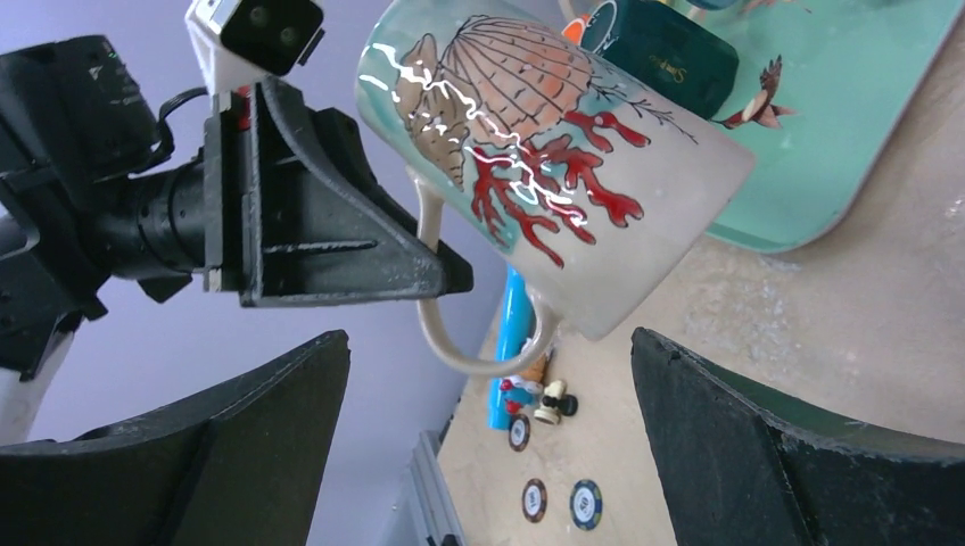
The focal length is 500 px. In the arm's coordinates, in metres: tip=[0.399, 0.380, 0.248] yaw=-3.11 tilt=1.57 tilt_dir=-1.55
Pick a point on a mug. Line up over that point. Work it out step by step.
Mug: at (587, 173)
Going straight down, the gripper lands at: (909, 500)
Gap right in the image ≈ 0.047 m (measured in the arm's xy plane; from this camera angle, the point appears left of the landing spot)
Gap up in the image ≈ 0.051 m
Image right, in the arm's axes = (cos(yaw), sin(yaw)) = (cos(-3.11), sin(-3.11)) = (-1.000, -0.032)
Image up, in the arm's axes = (-sin(yaw), cos(yaw)) = (0.032, -1.000)
Move = gap right × image right + gap up × image up = 0.047 × (-1.000, -0.032) + 0.051 × (0.032, -1.000) = (-0.045, -0.053) m
Target = tip + move = (0.399, 0.380) + (-0.045, -0.053) = (0.354, 0.327) m
Distance to move = √((-0.045)² + (-0.053)²) = 0.070 m
Lined up before moving (within 0.02 m)? 0.070 ≥ 0.02, so no
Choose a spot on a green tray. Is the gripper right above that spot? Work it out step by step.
Green tray: at (856, 46)
Going straight down, the gripper lands at: (909, 500)
Gap right in the image ≈ 0.121 m (measured in the arm's xy plane; from this camera angle, the point appears left of the landing spot)
Gap up in the image ≈ 0.239 m
Image right, in the arm's axes = (cos(yaw), sin(yaw)) = (cos(-3.11), sin(-3.11)) = (-1.000, -0.032)
Image up, in the arm's axes = (-sin(yaw), cos(yaw)) = (0.032, -1.000)
Move = gap right × image right + gap up × image up = 0.121 × (-1.000, -0.032) + 0.239 × (0.032, -1.000) = (-0.113, -0.243) m
Target = tip + move = (0.399, 0.380) + (-0.113, -0.243) = (0.286, 0.137) m
Distance to move = √((-0.113)² + (-0.243)²) = 0.268 m
Lined up (within 0.02 m)? 0.268 ≥ 0.02, so no
